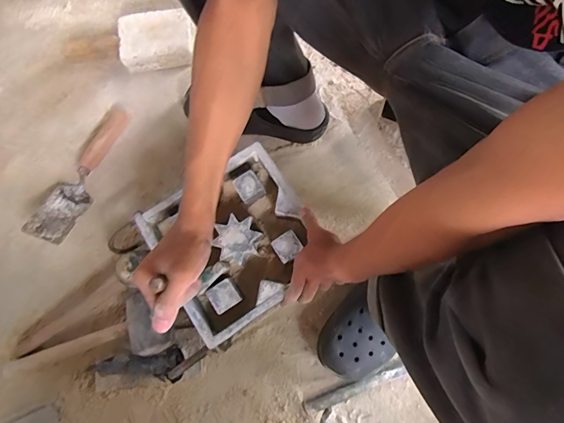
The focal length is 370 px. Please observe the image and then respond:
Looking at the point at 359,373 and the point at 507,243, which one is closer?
the point at 507,243

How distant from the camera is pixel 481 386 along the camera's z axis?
0.202m

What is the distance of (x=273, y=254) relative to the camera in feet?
1.953

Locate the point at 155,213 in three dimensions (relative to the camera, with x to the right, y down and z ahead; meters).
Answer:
(-0.195, 0.002, 0.573)

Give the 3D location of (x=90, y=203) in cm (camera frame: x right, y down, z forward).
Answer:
(-36.0, -1.7, 70.2)

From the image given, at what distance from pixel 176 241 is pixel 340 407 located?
0.438 metres

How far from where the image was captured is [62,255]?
0.686m

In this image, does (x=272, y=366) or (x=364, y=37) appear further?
(x=272, y=366)

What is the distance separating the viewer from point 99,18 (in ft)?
2.563

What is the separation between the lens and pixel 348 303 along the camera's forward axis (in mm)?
612

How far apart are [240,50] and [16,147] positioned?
589mm

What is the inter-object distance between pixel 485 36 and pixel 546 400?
0.307 metres

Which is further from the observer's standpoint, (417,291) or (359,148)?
(359,148)

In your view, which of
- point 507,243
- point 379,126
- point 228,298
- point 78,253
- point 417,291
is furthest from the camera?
point 78,253

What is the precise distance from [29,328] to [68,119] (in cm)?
39.2

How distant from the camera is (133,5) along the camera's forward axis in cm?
79.0

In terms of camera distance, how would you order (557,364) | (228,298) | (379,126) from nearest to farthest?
(557,364)
(228,298)
(379,126)

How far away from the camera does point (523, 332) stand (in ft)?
0.629

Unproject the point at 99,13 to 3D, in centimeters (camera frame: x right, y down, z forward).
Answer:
(-39.8, -43.4, 78.4)

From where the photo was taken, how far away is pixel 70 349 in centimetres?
65.2

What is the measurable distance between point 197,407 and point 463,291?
54.2 centimetres

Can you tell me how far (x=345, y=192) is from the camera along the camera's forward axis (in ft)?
2.315

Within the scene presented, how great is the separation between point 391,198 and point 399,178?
0.178 ft
